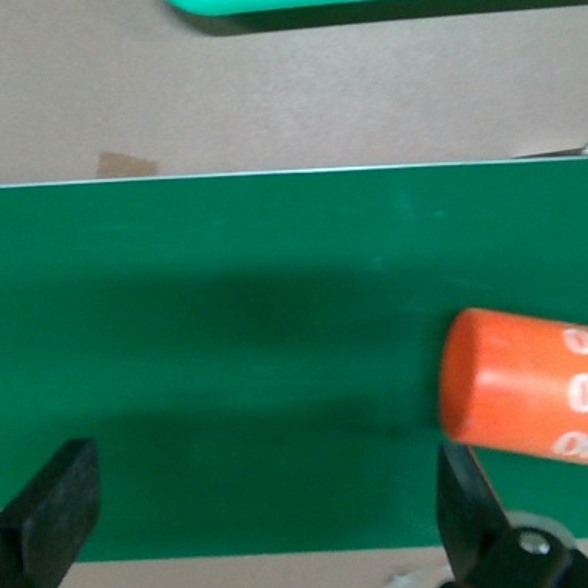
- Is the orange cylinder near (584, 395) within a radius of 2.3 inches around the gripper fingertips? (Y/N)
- N
